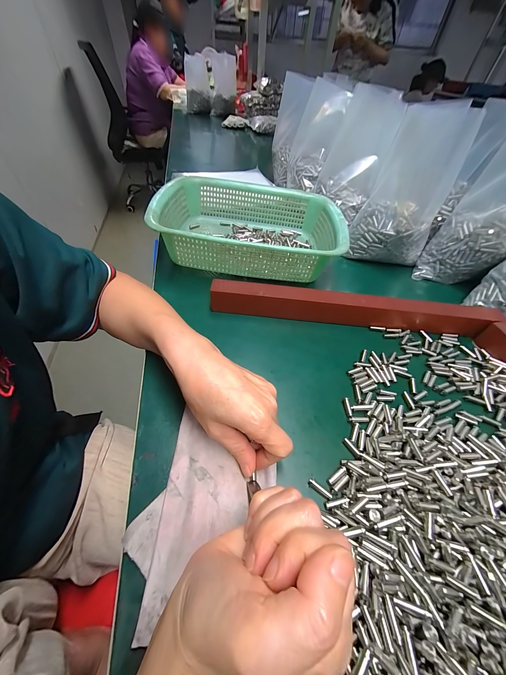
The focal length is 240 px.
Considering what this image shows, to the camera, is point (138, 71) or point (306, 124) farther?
point (138, 71)

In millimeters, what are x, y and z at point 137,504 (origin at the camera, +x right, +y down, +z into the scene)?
(-90, 131, 190)

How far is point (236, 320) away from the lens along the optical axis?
0.341m

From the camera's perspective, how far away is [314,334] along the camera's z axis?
0.334 metres

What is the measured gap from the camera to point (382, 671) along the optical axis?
14.1 cm

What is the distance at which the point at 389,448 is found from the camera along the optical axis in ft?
0.763

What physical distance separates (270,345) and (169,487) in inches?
7.31

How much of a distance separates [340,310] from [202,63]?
4.928ft

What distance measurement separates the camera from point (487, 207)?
1.217 feet

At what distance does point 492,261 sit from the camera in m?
0.380

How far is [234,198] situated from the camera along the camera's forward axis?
47.6 cm

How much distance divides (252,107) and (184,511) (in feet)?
5.301

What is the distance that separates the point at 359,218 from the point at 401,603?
0.489m

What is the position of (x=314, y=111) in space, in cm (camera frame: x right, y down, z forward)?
(14.0, -51.3, 54.9)

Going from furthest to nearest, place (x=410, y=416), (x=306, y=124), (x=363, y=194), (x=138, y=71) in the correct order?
1. (x=138, y=71)
2. (x=306, y=124)
3. (x=363, y=194)
4. (x=410, y=416)

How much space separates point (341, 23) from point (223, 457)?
285.1 cm

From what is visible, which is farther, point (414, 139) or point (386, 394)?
point (414, 139)

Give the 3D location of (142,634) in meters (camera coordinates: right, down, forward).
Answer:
(-0.066, 0.178, 0.145)

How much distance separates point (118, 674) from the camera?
0.138m

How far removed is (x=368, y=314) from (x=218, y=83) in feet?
5.794

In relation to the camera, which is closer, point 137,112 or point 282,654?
point 282,654

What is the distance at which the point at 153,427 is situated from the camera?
232 mm

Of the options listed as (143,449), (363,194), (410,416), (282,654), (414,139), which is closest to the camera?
(282,654)
